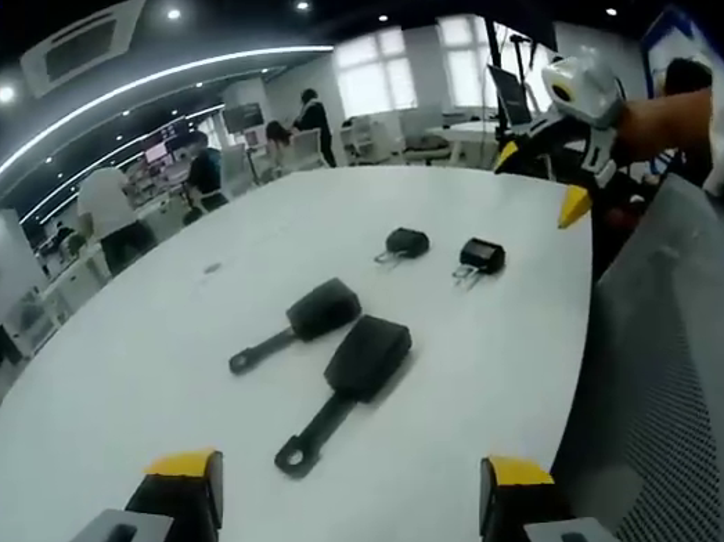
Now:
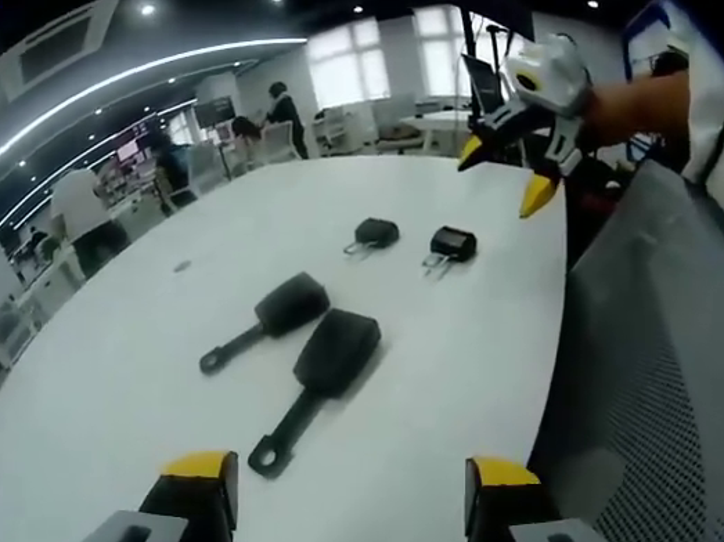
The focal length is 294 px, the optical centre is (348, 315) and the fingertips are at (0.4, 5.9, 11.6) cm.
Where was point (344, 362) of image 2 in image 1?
[374, 367]
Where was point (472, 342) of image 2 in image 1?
[500, 351]
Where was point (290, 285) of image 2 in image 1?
[322, 290]
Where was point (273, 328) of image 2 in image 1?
[304, 332]
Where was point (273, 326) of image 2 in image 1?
[304, 330]
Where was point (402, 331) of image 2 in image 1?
[432, 338]
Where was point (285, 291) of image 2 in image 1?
[317, 296]
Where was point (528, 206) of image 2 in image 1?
[566, 216]
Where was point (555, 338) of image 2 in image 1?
[580, 349]
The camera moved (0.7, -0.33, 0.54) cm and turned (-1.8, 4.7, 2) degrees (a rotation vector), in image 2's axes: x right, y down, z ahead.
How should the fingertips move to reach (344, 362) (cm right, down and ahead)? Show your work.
In image 1: (374, 367)
Lens distortion: small
Without the rotation = (374, 367) rotated by (1.8, -4.7, -2) degrees = (351, 357)
Parallax in x = 351 - 344 = 7 px, too small to triangulate
Depth: about 23.5 cm
Right of the camera = (x - centre x) * depth / focal length = (344 - 348) * 23.5 / 294 = -0.3 cm
Down from the camera = (y - centre y) * depth / focal length = (362 - 315) * 23.5 / 294 = 3.8 cm
Offset = (right, down, depth) - fingertips = (-0.3, 3.8, 23.5) - (0.4, 5.9, 11.6) = (-0.7, -2.1, 11.9) cm
Between the fingers? no
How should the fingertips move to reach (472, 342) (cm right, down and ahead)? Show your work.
In image 1: (500, 351)
Lens distortion: too large to triangulate
Depth: about 24.8 cm
Right of the camera: about 11.3 cm
Down from the camera: about 2.4 cm
Offset = (right, down, depth) - fingertips = (11.3, 2.4, 24.8) - (0.4, 5.9, 11.6) = (10.9, -3.5, 13.2) cm
Between the fingers? no
